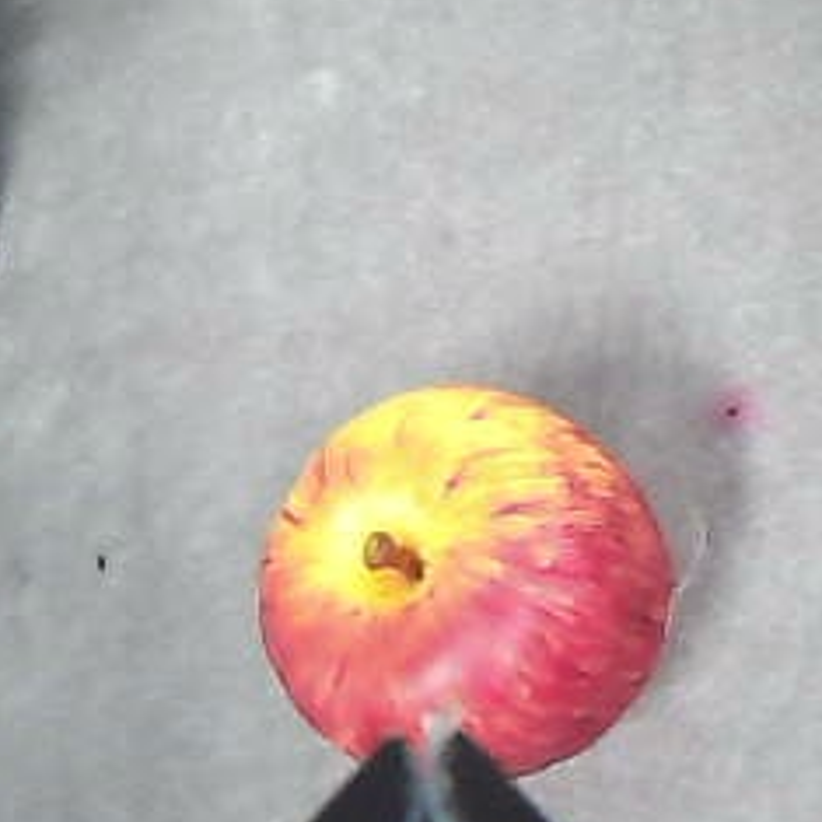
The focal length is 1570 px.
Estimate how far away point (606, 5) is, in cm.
36.9
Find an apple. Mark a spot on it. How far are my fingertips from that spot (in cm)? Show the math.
Where the fingertips would meet: at (432, 775), depth ~ 13.4 cm
Apple: at (463, 571), depth ~ 27.3 cm
Ahead = object depth - fingertip depth = 27.3 - 13.4 = 13.9 cm
Right of the fingertips ~ 0.5 cm
Down from the fingertips ~ -0.8 cm
Straight-line distance = sqrt(ahead**2 + right**2 + down**2) = sqrt(13.9**2 + 0.5**2 + (-0.8)**2) = 13.9 cm
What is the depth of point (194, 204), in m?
0.408
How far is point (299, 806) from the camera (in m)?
0.349
